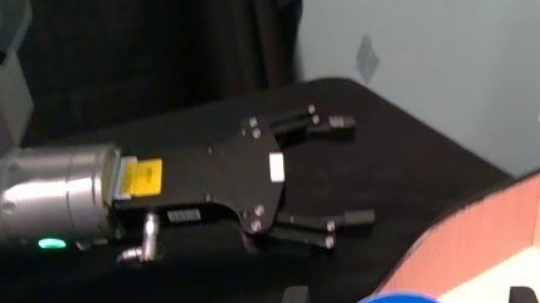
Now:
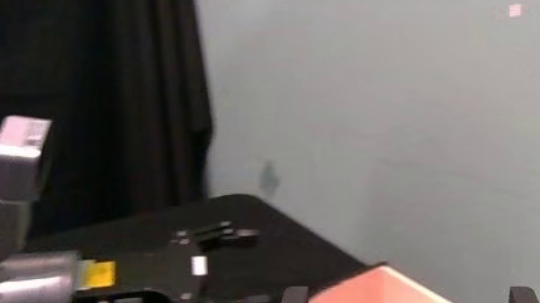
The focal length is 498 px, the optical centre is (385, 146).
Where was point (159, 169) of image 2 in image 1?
[244, 50]
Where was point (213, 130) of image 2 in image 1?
[301, 5]
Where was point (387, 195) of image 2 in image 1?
[522, 73]
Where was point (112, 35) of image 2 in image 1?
out of view
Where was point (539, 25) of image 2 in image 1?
out of view
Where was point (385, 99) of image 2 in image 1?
out of view
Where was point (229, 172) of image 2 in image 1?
[319, 52]
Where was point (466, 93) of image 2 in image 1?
out of view
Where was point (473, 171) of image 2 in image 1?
out of view
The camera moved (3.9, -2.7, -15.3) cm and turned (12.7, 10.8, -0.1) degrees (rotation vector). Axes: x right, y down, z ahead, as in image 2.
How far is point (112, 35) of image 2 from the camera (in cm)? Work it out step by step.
Match in image 1: out of view, so can't triangulate
Estimated depth ~ 93.8 cm
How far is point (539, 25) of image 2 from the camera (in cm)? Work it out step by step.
Match in image 1: out of view, so can't triangulate
Estimated depth ~ 46.0 cm
